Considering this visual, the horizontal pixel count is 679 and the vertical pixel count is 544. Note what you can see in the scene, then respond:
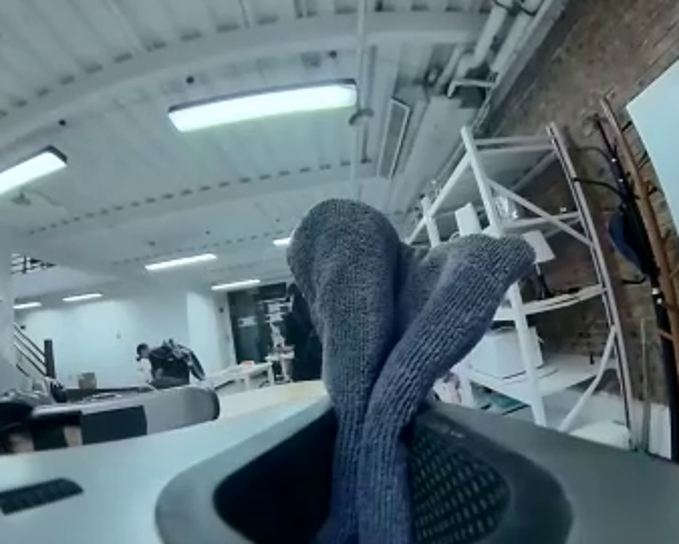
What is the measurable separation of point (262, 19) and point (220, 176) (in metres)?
1.992

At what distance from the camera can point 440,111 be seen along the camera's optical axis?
2059 mm

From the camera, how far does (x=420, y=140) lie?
96.66 inches

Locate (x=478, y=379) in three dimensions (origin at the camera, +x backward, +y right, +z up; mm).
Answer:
(-1800, 879, -707)

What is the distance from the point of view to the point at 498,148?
144.5cm

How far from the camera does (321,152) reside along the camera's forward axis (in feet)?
10.019

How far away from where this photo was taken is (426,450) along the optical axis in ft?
0.282

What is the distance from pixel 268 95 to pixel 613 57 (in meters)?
1.859

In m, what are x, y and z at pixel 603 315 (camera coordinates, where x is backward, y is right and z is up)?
(-1.373, 1.485, -0.274)

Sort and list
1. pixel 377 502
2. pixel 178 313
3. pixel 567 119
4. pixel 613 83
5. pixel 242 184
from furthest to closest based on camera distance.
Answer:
pixel 178 313, pixel 242 184, pixel 567 119, pixel 613 83, pixel 377 502

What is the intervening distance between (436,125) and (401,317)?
2.573m

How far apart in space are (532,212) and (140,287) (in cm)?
478.9

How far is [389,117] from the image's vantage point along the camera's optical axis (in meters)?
2.259

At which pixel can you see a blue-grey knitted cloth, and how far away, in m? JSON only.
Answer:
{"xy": [367, 313], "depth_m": 0.101}

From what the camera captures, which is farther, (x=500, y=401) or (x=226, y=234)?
(x=226, y=234)

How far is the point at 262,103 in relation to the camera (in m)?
1.694

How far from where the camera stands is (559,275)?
1.731 meters

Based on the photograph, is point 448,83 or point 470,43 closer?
point 470,43
